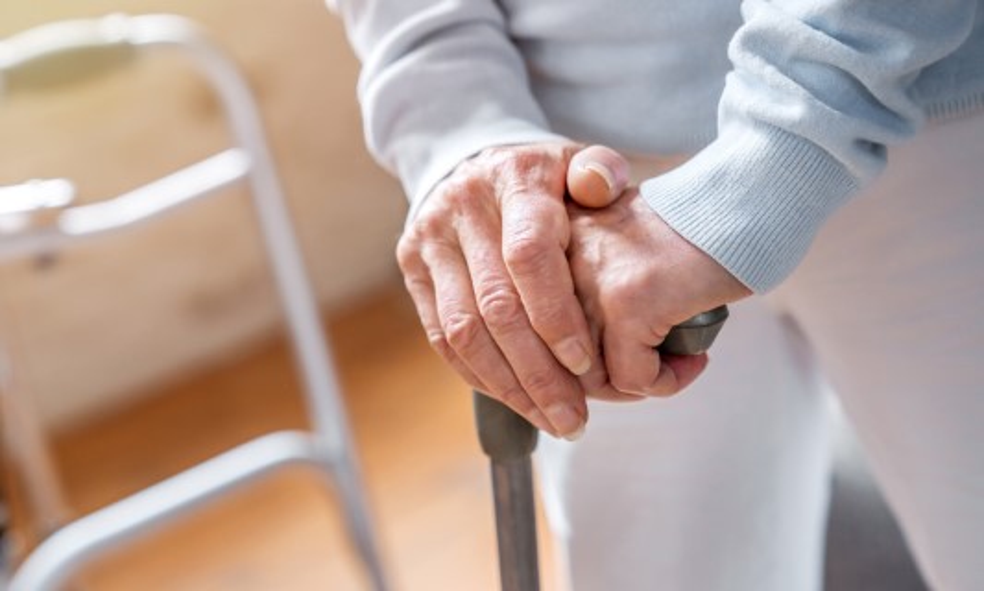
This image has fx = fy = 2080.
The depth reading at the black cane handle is 32.8 in.
